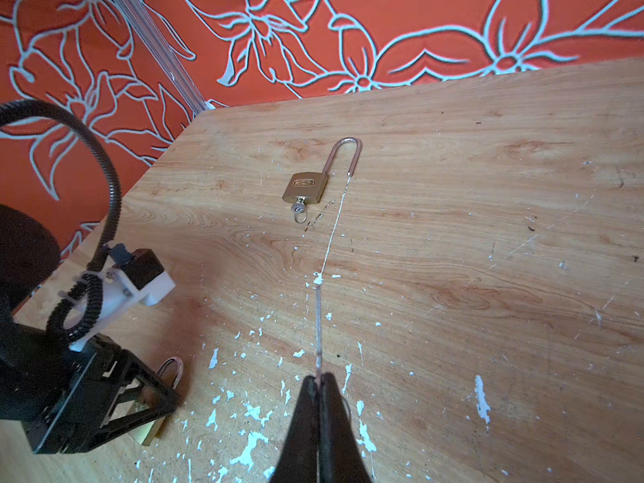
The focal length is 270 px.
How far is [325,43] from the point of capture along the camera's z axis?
497 millimetres

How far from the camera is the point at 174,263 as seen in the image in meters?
0.418

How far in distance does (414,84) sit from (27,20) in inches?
28.44

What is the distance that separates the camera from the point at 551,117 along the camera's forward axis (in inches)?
12.54

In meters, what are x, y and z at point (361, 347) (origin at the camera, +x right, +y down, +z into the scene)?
(0.036, 0.091, 0.254)

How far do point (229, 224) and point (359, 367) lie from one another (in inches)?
11.17

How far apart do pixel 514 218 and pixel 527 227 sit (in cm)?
1.4

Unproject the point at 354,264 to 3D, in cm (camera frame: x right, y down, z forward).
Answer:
(3.6, 2.4, 30.5)

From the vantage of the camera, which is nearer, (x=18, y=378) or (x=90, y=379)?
(x=18, y=378)

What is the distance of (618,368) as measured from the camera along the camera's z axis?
0.188m

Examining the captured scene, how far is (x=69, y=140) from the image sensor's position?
1.843 ft

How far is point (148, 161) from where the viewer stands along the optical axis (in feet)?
2.293

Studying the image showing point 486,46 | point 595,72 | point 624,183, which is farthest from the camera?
point 486,46

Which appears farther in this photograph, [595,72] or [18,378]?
[595,72]

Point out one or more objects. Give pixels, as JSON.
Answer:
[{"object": "key", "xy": [318, 331]}]

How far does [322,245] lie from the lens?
1.103 feet

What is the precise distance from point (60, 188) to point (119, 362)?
21.54 inches

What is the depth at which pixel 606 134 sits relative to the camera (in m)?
0.284
